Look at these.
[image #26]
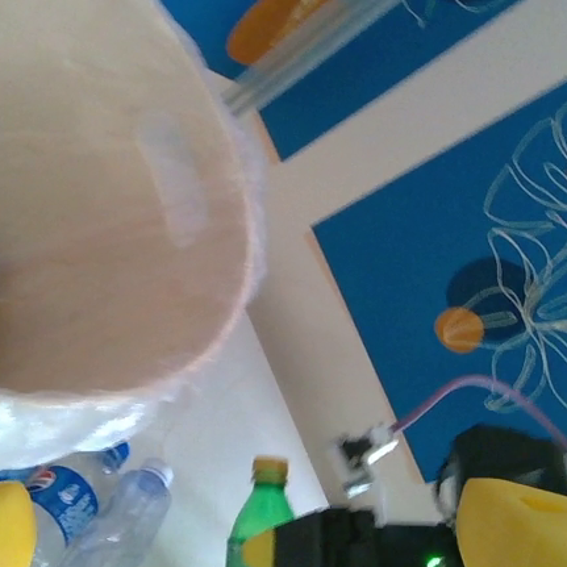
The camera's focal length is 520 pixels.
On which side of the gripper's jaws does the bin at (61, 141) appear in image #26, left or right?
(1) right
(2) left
2
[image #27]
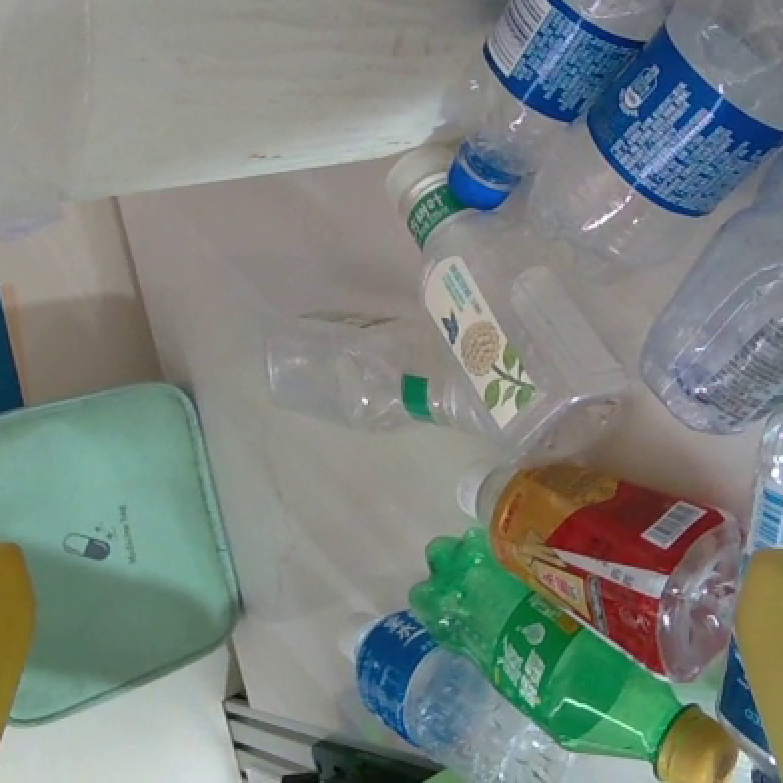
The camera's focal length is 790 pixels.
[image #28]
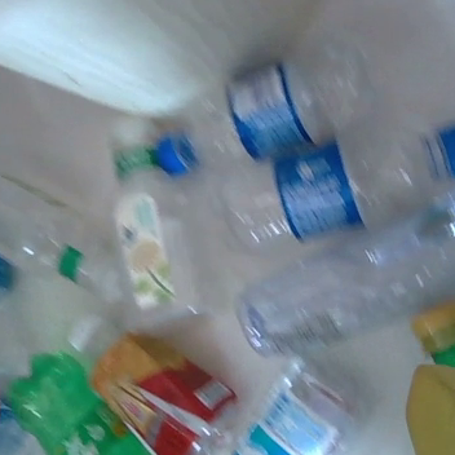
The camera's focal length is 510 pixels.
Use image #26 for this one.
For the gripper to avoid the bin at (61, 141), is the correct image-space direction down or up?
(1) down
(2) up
1
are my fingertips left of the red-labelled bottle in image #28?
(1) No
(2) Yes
1
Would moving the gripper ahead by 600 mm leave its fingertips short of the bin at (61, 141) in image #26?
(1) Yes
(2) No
2
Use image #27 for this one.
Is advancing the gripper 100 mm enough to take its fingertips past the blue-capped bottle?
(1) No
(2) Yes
1
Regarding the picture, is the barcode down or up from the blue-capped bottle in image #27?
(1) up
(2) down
2
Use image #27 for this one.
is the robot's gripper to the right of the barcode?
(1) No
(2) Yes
1
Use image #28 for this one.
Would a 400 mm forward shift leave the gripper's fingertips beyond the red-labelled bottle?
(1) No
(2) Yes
2
